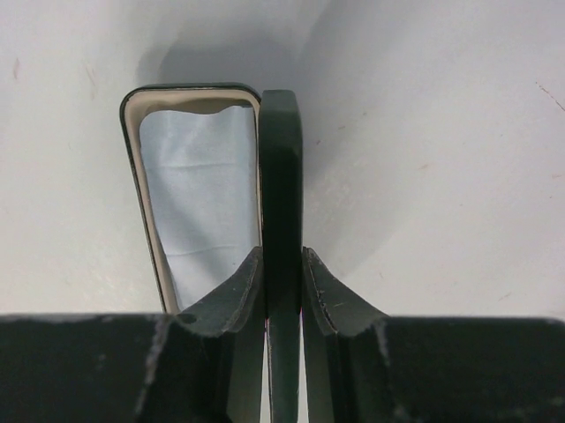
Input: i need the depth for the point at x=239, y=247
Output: roughly 8.6in
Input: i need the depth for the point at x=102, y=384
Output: roughly 1.2in
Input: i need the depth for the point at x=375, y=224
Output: roughly 8.6in
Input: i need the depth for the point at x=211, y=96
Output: roughly 6.8in
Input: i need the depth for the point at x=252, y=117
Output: roughly 7.1in
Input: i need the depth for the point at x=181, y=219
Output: roughly 8.2in
